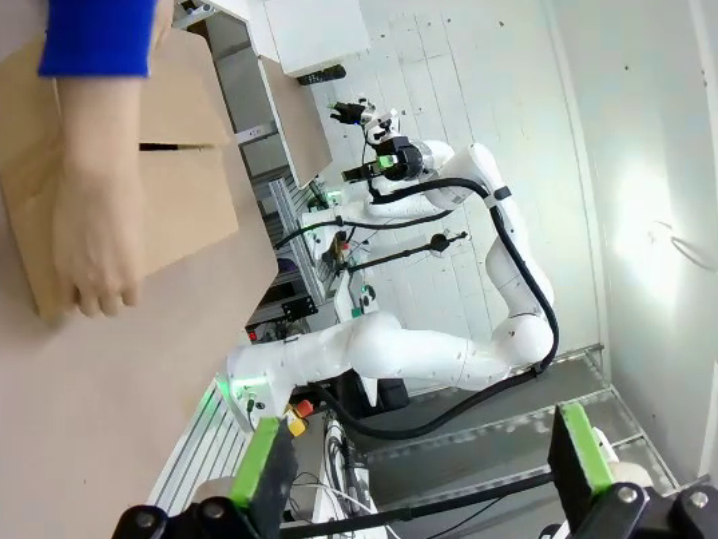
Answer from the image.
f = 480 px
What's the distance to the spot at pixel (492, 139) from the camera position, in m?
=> 3.29 m
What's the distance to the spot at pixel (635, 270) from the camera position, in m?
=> 2.94 m
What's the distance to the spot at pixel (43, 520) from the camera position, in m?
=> 0.31 m
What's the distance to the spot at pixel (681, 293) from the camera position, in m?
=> 2.39 m
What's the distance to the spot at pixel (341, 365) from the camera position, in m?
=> 1.03 m
